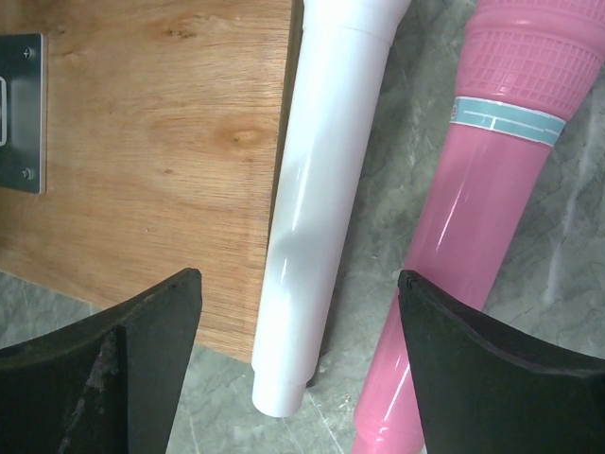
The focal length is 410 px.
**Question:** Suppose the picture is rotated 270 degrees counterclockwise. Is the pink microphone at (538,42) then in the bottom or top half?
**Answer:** bottom

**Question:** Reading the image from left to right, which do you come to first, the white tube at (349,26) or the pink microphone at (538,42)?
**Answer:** the white tube

